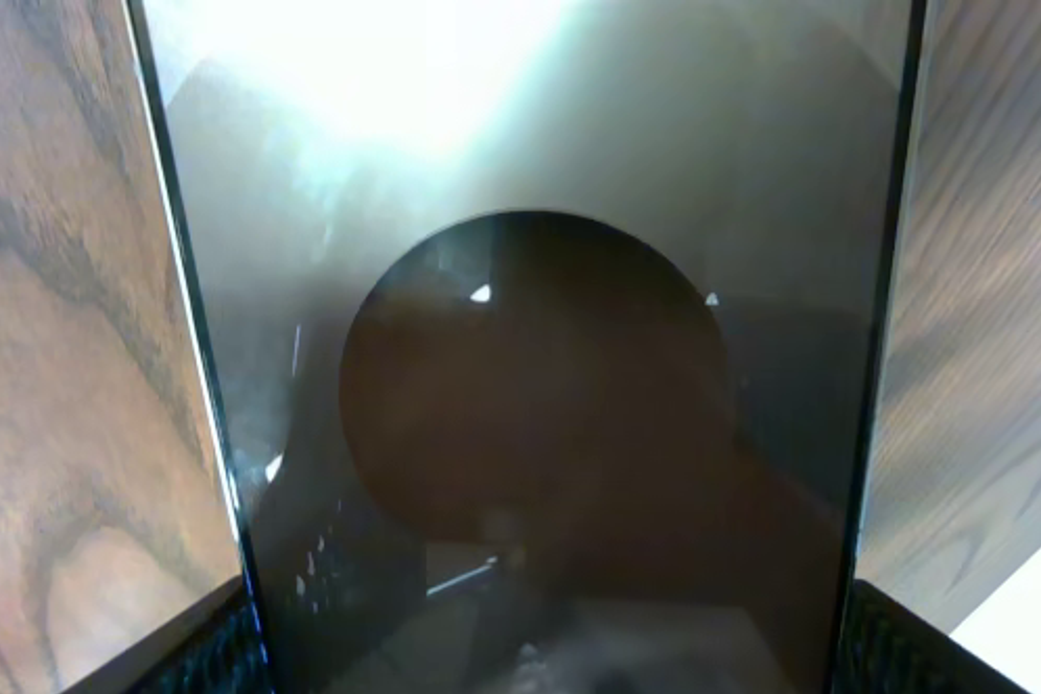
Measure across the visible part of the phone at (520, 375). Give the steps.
Physical span ≈ 8.0 cm
Endpoints: (203, 375), (876, 375)
Span in pixels = 876 - 203 = 673 px
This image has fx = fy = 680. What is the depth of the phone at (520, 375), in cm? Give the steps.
Depth = focal length * physical span / span in pixels = 680 * 8.0 / 673 = 8.1 cm
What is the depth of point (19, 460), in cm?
20.4
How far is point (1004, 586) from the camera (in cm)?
53.6
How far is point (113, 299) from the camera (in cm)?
17.7
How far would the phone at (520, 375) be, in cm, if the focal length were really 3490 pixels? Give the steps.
Depth = focal length * physical span / span in pixels = 3490 * 8.0 / 673 = 41.5 cm
